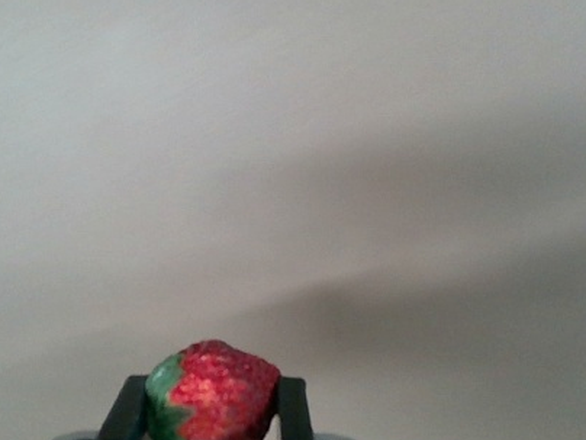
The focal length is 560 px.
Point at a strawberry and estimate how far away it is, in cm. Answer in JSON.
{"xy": [211, 391], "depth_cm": 13.8}
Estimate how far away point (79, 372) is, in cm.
25.4
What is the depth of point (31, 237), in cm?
24.5
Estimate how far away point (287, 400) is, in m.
0.142
